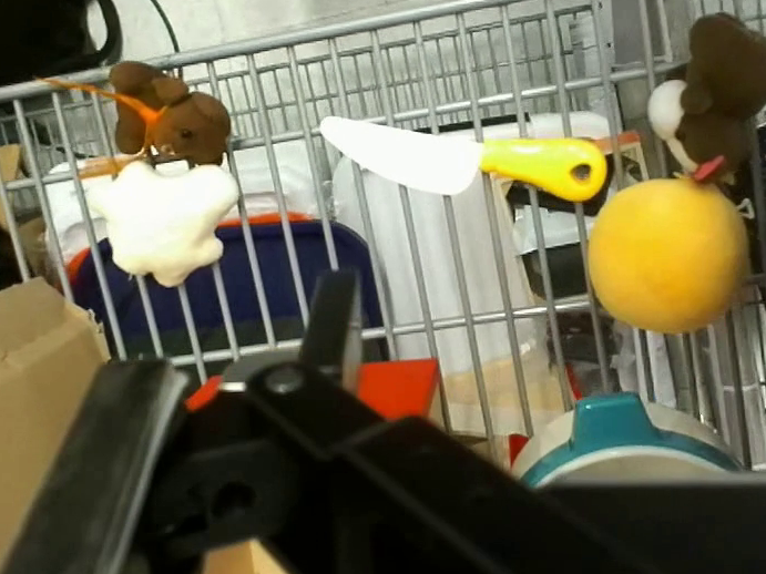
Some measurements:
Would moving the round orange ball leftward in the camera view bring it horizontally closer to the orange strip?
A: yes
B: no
A
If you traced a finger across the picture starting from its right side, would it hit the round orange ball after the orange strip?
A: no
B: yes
A
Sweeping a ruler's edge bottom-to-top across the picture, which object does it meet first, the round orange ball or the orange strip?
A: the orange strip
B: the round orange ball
B
